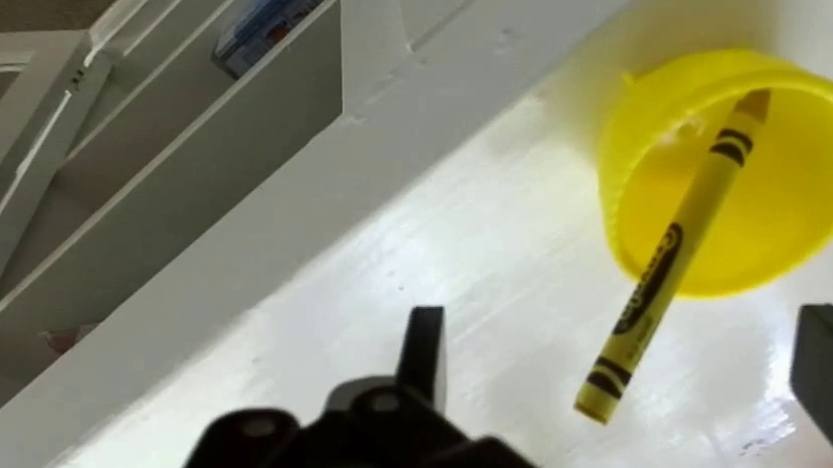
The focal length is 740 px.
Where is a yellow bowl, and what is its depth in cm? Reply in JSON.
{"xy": [795, 193], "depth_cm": 17.3}
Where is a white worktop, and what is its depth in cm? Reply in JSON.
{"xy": [483, 255], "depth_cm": 20.3}
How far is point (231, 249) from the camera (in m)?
0.228
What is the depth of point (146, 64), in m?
1.102
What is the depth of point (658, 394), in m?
0.264
